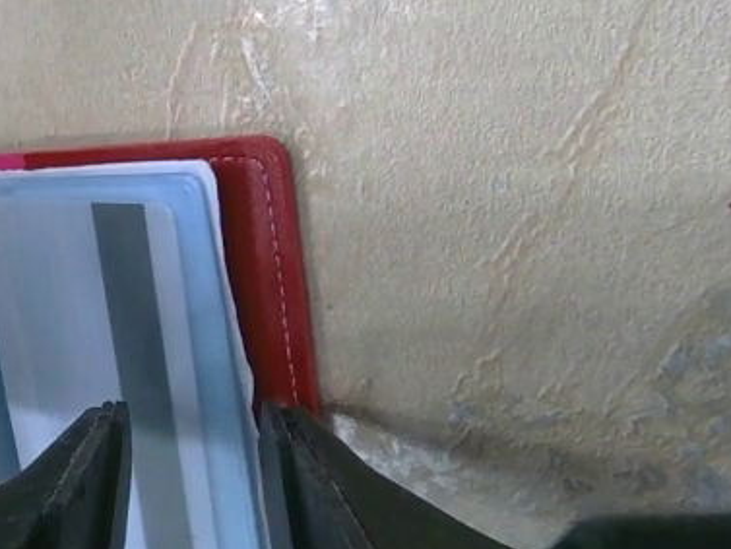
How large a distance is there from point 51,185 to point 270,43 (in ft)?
0.179

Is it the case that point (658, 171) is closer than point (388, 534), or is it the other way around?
point (388, 534)

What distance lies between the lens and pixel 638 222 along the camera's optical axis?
0.132 m

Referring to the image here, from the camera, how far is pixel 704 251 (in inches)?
5.11

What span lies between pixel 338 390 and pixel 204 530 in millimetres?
44

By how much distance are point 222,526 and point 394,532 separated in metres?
0.095

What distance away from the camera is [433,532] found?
0.087m

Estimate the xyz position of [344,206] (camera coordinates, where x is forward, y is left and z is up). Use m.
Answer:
(0.147, 0.004, 0.012)

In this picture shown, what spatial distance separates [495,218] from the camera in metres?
0.139

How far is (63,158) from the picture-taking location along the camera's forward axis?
16.5cm

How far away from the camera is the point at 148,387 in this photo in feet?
0.547

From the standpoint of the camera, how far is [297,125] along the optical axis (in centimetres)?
14.5

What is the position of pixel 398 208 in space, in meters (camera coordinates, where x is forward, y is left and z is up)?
(0.144, -0.005, 0.011)

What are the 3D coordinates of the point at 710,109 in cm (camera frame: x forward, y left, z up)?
(12.4, -4.6, 2.3)

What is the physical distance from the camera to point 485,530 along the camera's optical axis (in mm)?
157

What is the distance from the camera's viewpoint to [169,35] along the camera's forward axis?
0.487ft

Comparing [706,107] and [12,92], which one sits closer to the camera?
[706,107]

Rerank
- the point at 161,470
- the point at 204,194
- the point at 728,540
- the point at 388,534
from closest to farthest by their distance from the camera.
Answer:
1. the point at 728,540
2. the point at 388,534
3. the point at 204,194
4. the point at 161,470

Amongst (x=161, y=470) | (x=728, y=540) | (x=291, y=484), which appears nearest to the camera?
(x=728, y=540)

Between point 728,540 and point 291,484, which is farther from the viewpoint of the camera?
point 291,484

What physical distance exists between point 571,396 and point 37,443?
4.63 inches

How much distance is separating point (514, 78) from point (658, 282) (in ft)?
0.120

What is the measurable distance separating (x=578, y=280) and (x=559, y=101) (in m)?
0.028
